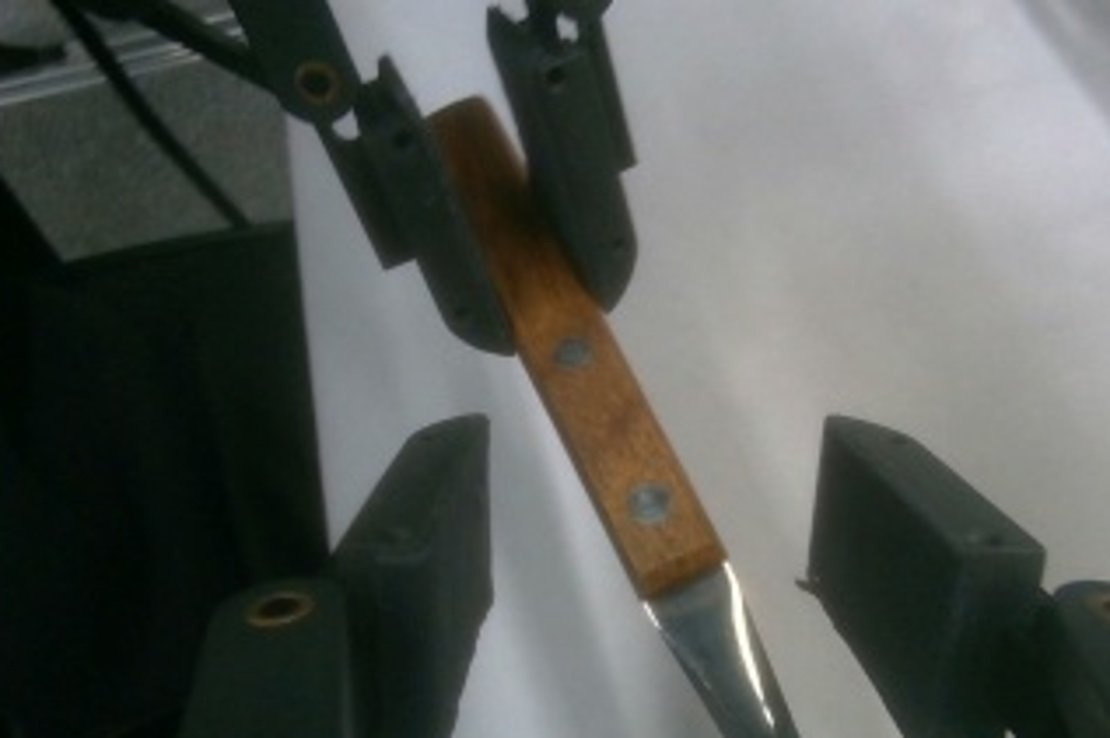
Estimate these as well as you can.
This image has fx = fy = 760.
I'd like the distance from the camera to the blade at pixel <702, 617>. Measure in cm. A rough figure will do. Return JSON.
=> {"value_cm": 10}
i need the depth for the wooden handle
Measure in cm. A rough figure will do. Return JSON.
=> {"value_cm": 11}
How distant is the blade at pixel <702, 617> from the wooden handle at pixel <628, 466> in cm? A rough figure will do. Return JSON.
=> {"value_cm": 2}
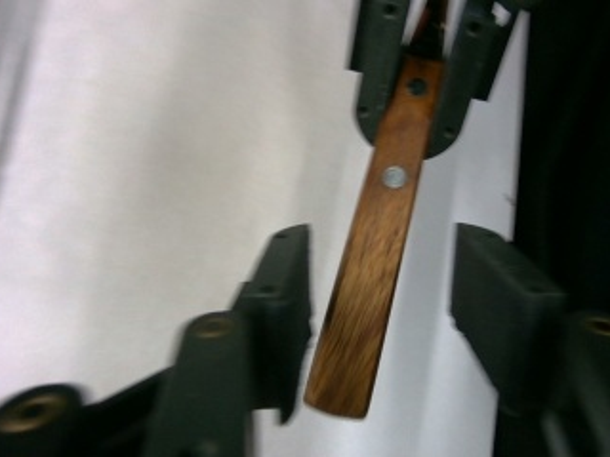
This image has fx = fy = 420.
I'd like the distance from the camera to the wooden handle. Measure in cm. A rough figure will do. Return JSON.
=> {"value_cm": 10}
